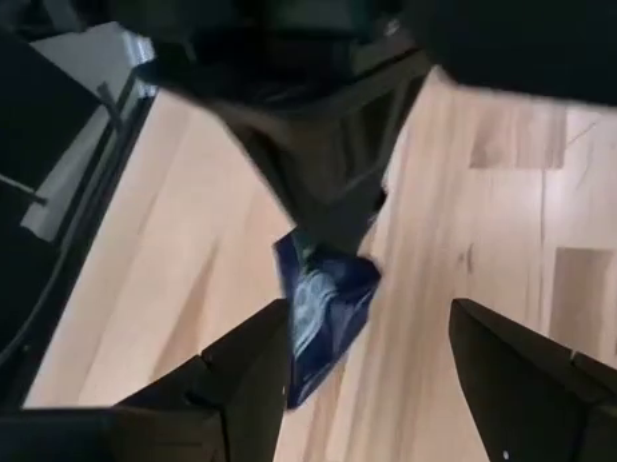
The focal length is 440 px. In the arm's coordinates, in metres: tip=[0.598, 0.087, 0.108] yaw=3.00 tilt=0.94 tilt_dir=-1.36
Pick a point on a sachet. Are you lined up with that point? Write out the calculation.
Sachet: pixel (327, 310)
Spot straight below the gripper: (460, 382)
Gap right in the image ≈ -0.022 m
Gap up in the image ≈ 0.009 m
Image right, in the arm's axes = (cos(yaw), sin(yaw)) = (cos(3.00), sin(3.00)) = (-0.990, 0.141)
Image up, in the arm's axes = (-sin(yaw), cos(yaw)) = (-0.141, -0.990)
Move = gap right * image right + gap up * image up = -0.022 * (-0.990, 0.141) + 0.009 * (-0.141, -0.990) = (0.021, -0.012) m
Target = tip + move = (0.598, 0.087) + (0.021, -0.012) = (0.619, 0.075) m
Distance to move = sqrt(0.021^2 + (-0.012)^2) = 0.024 m
Lined up (within 0.02 m)? 0.024 >= 0.02, so no
